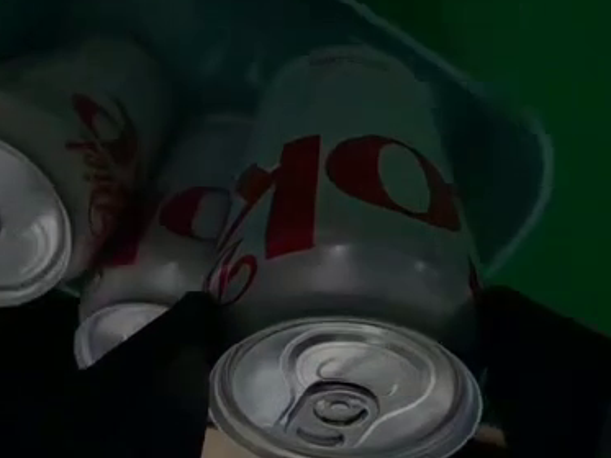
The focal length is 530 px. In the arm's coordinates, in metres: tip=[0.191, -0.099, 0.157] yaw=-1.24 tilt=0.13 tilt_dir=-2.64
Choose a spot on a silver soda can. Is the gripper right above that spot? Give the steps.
Silver soda can: at (346, 396)
Going straight down, the gripper lands at: (336, 317)
Gap right in the picture ≈ 0.000 m
Gap up in the picture ≈ -0.006 m
Picture right, in the arm's axes = (cos(yaw), sin(yaw)) = (cos(-1.24), sin(-1.24)) = (0.325, -0.946)
Picture up, in the arm's axes = (-sin(yaw), cos(yaw)) = (0.946, 0.325)
Move = gap right × picture right + gap up × picture up = 0.000 × (0.325, -0.946) + (-0.006) × (0.946, 0.325) = (-0.006, -0.002) m
Goal = tip + move = (0.191, -0.099) + (-0.006, -0.002) = (0.185, -0.101) m
Length of the move = √((-0.006)² + (-0.002)²) = 0.006 m
Lined up (within 0.02 m)? 0.006 < 0.02, so yes
